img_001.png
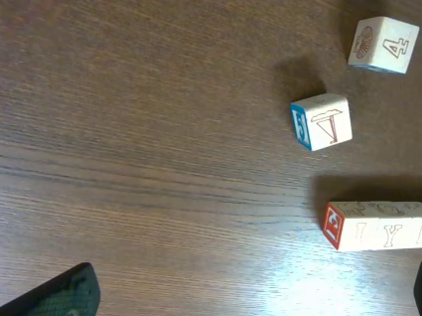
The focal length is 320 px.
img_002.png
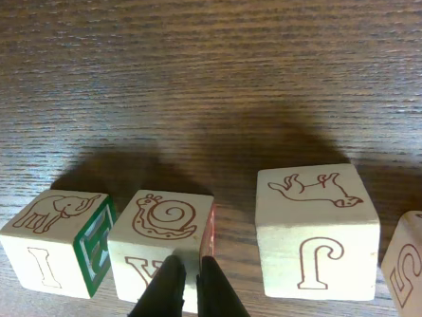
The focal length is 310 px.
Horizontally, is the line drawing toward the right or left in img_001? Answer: right
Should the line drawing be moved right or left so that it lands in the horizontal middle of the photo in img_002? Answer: left
